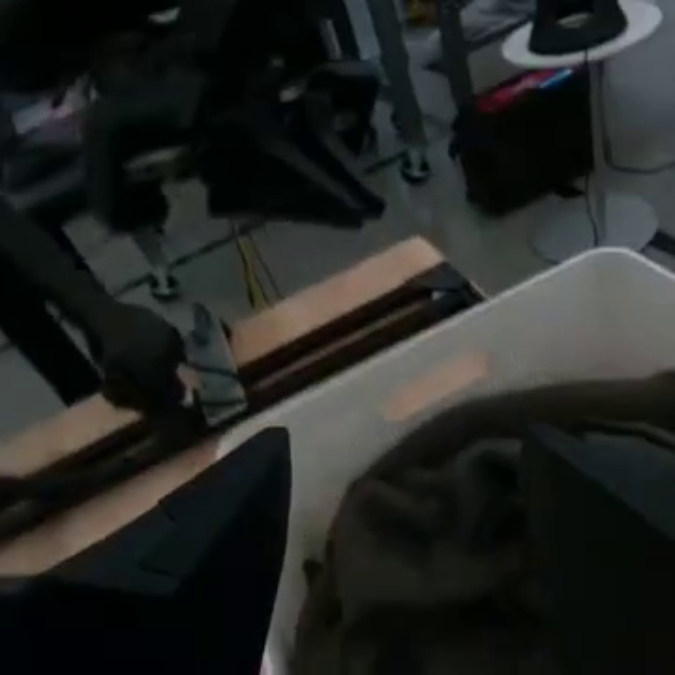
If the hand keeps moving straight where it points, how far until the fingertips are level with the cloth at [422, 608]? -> approximately 14.6 centimeters
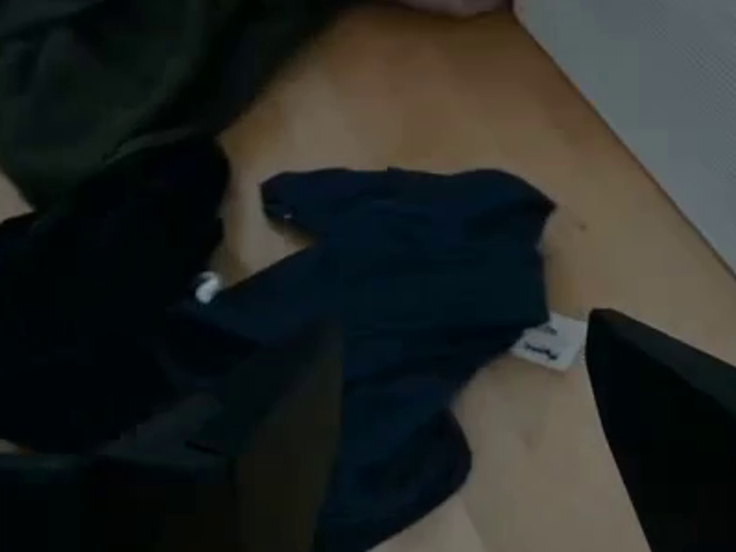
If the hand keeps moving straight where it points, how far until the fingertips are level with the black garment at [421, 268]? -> approximately 18.2 centimeters
